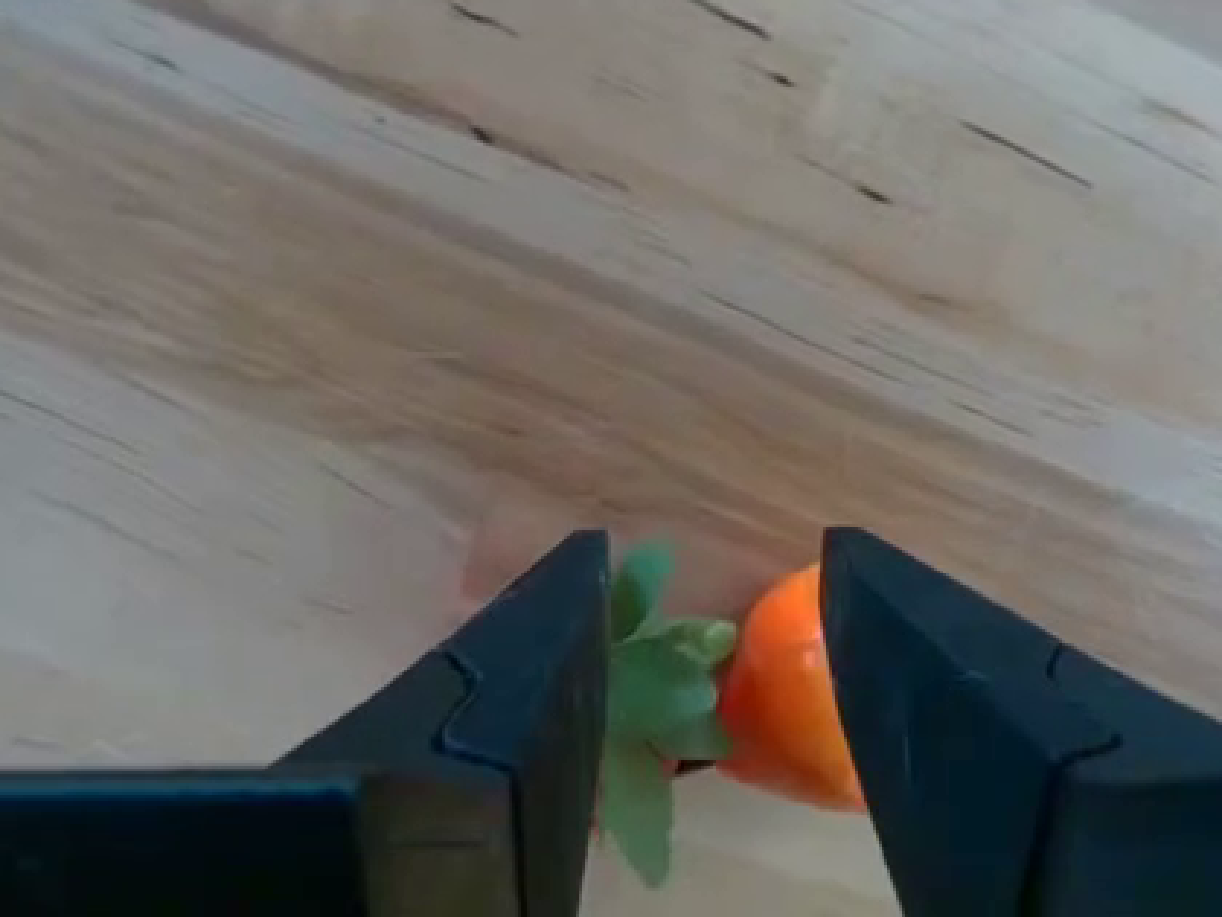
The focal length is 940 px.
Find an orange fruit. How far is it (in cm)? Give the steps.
Position in the image: (781, 720)
Edges: (756, 600), (794, 800)
Apparent span = sqrt((794 - 756)^2 + (800 - 600)^2) = 204 px
Actual span ≈ 2.6 cm
Depth = focal length * actual span / apparent span = 940 * 2.6 / 204 = 12.0 cm
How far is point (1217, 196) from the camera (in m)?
0.129
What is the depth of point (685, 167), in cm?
12.2
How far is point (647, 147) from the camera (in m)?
0.120
